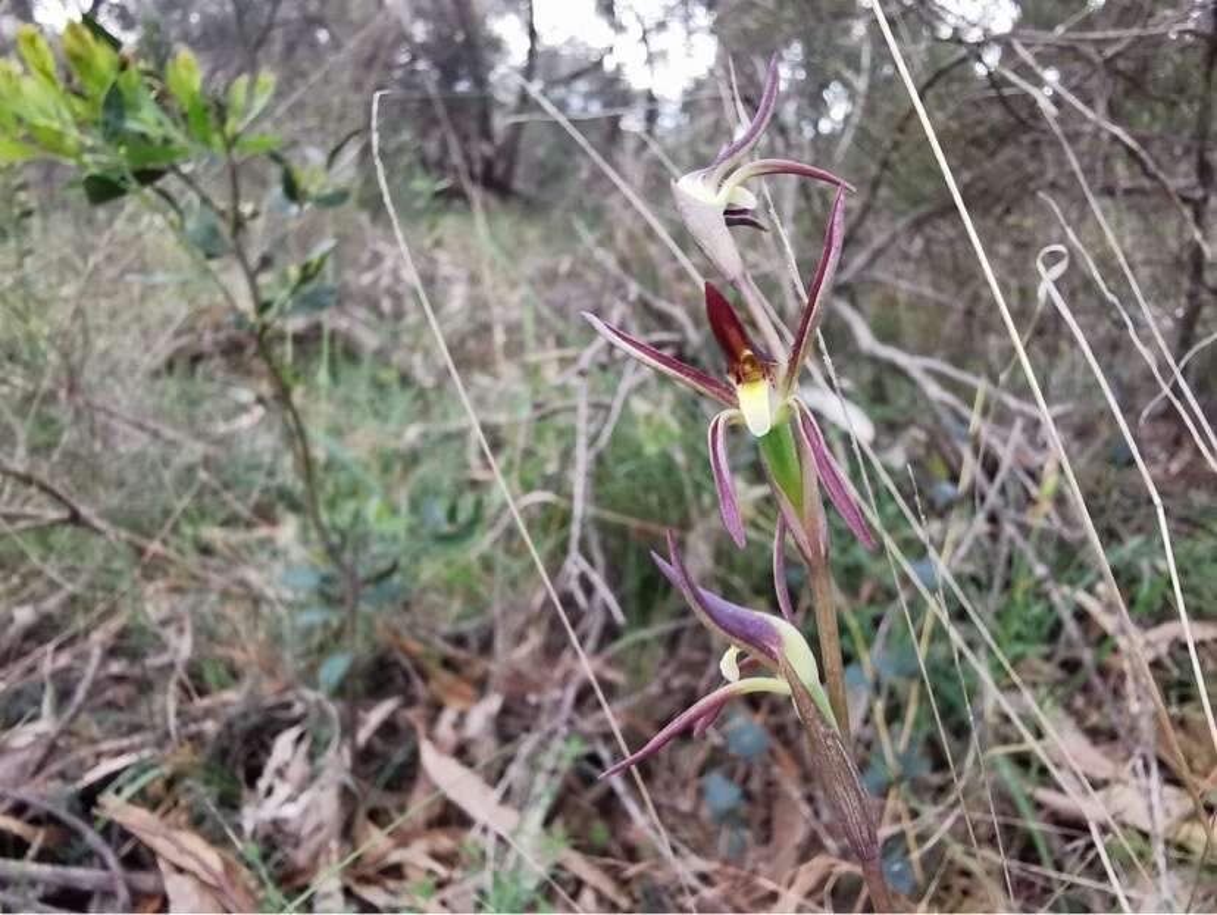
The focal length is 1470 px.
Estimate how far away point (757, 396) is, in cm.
13.7
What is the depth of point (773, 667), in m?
0.142
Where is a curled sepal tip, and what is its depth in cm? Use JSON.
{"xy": [700, 715], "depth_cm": 14.4}
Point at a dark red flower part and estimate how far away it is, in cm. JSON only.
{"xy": [735, 339], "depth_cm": 14.0}
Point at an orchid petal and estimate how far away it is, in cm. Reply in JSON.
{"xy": [816, 292], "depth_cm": 13.6}
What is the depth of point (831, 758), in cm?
14.1
